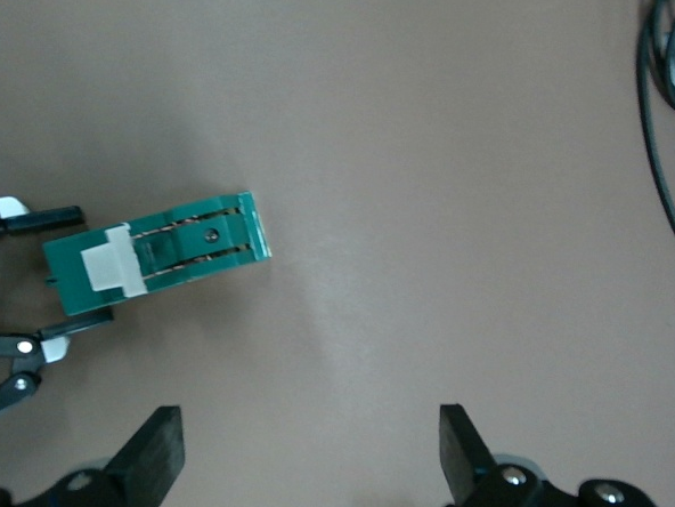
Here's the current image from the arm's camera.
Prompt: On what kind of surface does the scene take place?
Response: A plain, greyish-beige surface

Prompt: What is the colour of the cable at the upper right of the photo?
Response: The cable is black.

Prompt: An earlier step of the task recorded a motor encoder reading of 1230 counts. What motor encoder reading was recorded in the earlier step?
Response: 1230 counts

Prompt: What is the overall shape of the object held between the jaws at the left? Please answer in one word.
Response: Rectangular

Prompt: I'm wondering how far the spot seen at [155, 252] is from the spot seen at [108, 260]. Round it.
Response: 3 cm

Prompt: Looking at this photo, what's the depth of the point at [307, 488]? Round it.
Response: 30 cm

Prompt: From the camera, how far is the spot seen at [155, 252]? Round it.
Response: 25 cm

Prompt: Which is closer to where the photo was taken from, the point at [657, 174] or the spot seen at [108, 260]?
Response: The spot seen at [108, 260]

